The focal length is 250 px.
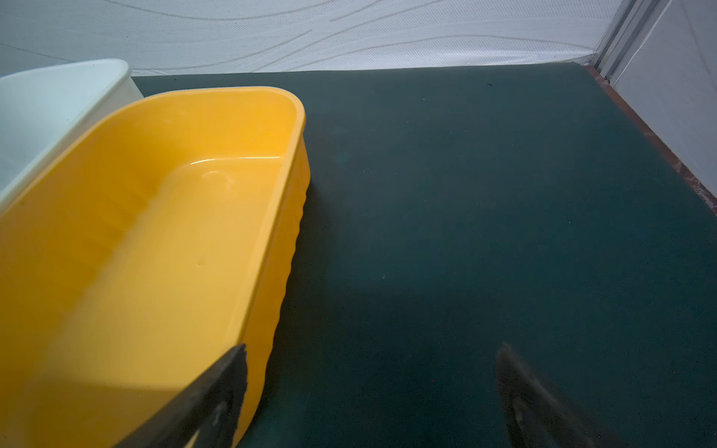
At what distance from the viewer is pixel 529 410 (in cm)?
7.5

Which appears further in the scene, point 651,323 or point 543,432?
point 651,323

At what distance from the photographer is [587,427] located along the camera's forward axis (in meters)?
0.060

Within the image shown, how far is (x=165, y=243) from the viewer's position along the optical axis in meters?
0.200

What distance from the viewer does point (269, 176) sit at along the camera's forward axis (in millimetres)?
236

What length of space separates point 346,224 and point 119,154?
7.45 inches

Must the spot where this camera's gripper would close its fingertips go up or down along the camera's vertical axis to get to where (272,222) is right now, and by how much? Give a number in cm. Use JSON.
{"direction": "up", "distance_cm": 4.7}

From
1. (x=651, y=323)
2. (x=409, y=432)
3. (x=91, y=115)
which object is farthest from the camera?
(x=91, y=115)

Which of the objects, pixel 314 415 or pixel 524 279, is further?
pixel 524 279

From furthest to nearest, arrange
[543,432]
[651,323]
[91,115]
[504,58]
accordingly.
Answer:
[504,58] → [91,115] → [651,323] → [543,432]

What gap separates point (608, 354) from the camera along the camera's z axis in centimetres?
14.2

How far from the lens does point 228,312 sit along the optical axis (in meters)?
0.166

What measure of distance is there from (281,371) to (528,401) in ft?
0.417

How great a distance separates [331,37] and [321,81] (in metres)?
0.064

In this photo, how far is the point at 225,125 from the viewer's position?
22.6cm

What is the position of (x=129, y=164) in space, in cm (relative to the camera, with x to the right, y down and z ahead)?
(-19.8, -4.0, 20.6)

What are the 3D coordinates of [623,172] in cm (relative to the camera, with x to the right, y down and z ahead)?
(22.3, -3.6, 21.9)

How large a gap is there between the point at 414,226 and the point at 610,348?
133mm

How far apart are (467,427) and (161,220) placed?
0.862 ft

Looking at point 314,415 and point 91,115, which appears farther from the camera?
point 91,115

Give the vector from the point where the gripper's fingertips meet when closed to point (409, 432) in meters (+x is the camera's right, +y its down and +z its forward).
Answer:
(0.021, 0.053, 0.034)

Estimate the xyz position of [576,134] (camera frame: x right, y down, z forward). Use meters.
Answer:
(0.207, -0.076, 0.252)

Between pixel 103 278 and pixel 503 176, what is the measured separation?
0.326m

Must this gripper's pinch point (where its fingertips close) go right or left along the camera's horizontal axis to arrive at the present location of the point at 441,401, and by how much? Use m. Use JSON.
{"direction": "right", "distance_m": 0.040}

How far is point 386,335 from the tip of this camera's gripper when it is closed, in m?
0.065

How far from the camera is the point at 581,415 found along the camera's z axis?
0.064 meters

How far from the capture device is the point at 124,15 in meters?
0.349
